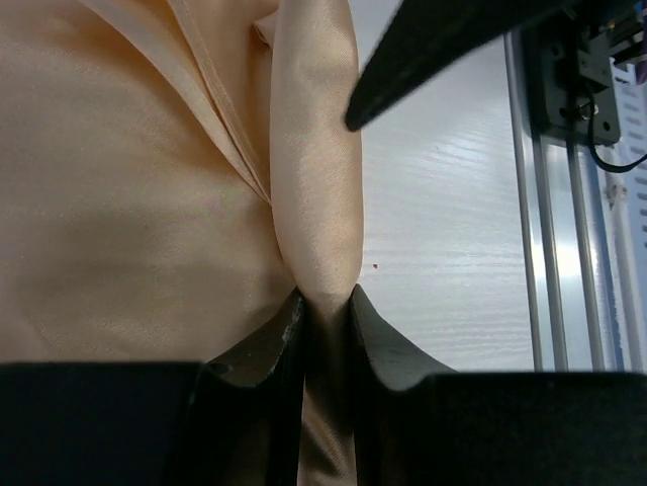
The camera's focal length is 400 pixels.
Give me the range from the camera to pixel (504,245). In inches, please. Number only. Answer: 8.1
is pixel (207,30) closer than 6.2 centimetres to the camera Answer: no
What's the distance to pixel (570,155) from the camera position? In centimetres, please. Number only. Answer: 23.9
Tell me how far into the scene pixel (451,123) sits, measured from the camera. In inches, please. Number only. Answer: 8.0
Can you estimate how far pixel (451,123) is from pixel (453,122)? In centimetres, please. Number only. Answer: 0.2
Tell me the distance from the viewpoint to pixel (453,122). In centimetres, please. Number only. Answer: 20.5
